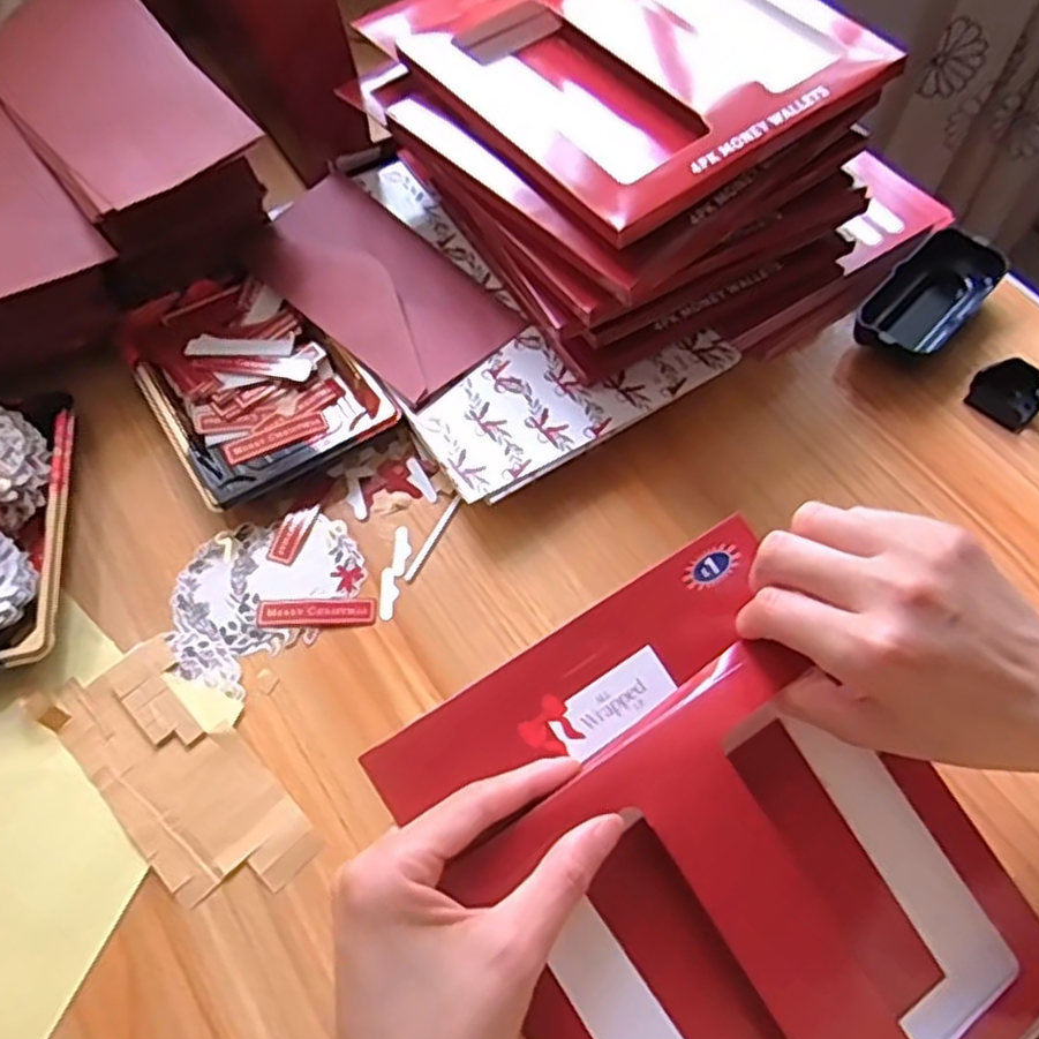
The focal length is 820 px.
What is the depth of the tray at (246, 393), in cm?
47.9
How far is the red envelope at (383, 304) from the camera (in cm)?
49.4
